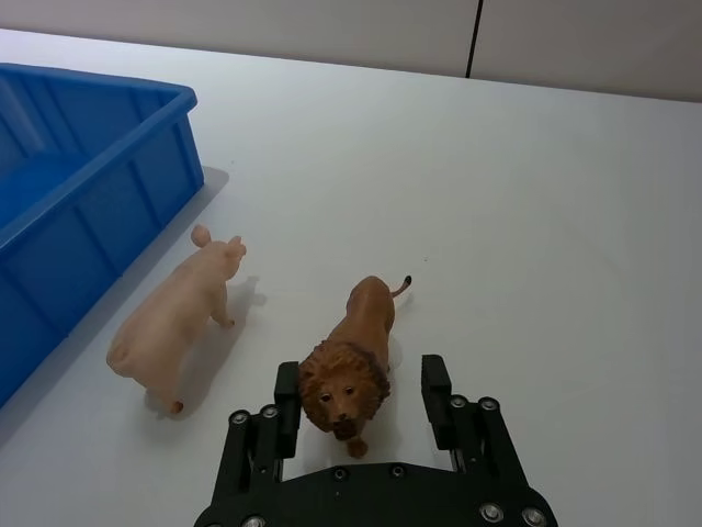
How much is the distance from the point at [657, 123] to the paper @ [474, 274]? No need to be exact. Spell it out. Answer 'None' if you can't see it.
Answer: None
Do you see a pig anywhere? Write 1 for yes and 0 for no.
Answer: 1
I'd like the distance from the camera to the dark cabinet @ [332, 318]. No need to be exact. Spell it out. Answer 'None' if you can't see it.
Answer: None
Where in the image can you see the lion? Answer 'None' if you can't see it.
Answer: [372, 313]
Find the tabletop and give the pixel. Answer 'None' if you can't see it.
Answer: [548, 198]
